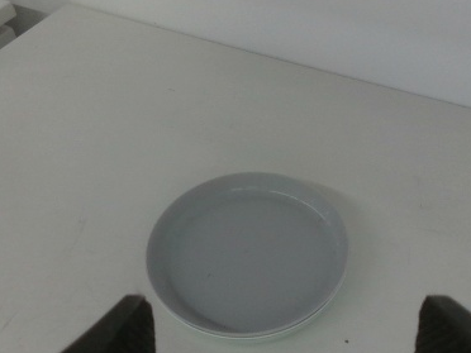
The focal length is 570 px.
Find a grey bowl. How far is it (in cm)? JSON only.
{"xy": [248, 242], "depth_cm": 54.8}
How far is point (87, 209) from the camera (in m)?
0.598
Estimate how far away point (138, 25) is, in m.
0.858
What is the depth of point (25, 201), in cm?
61.2
